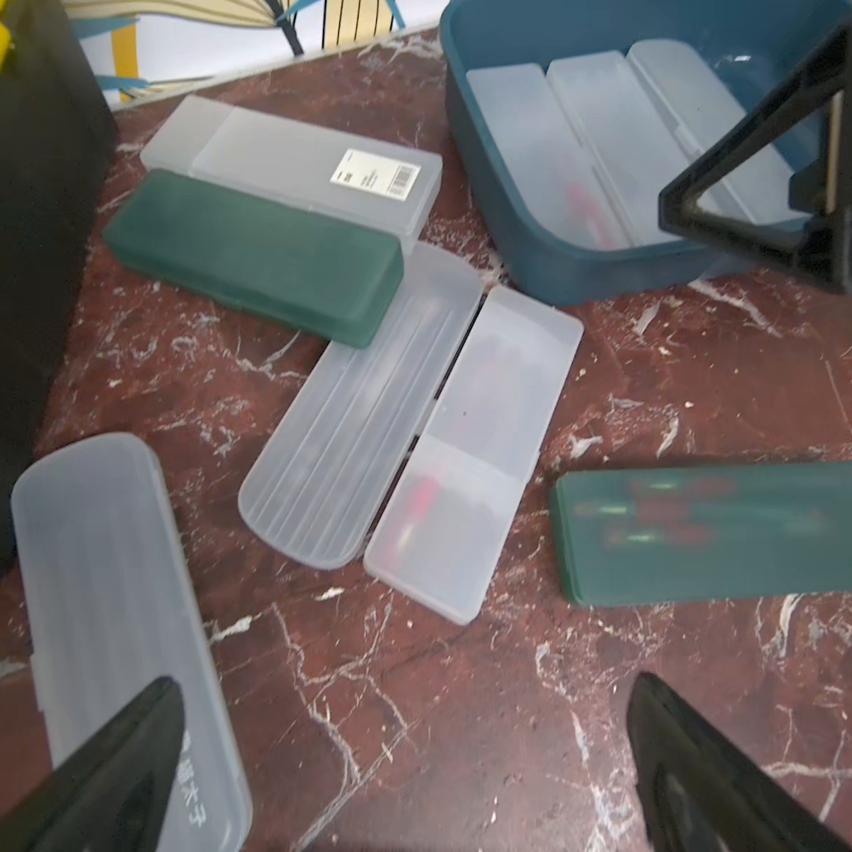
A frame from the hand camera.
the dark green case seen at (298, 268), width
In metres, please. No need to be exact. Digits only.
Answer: 0.07
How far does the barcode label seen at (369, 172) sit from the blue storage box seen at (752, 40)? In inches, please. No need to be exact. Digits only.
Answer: 16
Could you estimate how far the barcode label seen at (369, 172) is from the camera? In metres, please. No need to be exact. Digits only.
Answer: 0.33
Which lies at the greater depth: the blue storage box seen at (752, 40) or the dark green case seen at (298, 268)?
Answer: blue storage box
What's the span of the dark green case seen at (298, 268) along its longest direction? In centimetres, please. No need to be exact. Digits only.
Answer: 20
